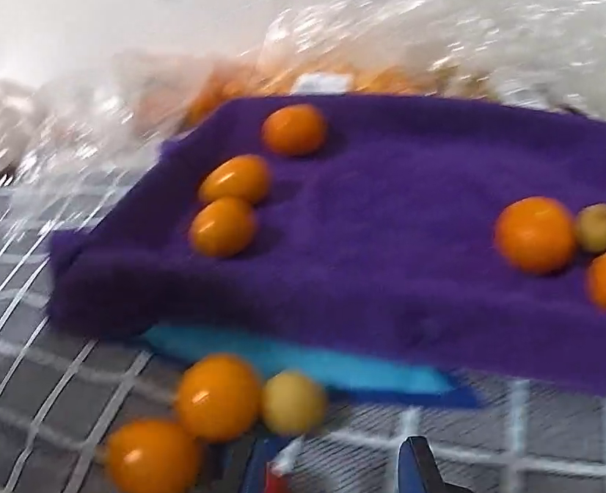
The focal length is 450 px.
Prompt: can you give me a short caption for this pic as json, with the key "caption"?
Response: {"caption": "orange fruits on and around a purple cloth, with clear plastic behind"}

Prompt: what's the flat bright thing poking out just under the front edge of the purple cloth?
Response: a light blue, flat object

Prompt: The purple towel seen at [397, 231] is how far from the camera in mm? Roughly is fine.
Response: Roughly 245mm

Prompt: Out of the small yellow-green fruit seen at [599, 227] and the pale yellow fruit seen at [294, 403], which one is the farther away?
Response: The small yellow-green fruit

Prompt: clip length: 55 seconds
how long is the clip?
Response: the clip is 55 seconds long.

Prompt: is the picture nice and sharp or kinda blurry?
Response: it's kinda blurry, with soft edges on most things.

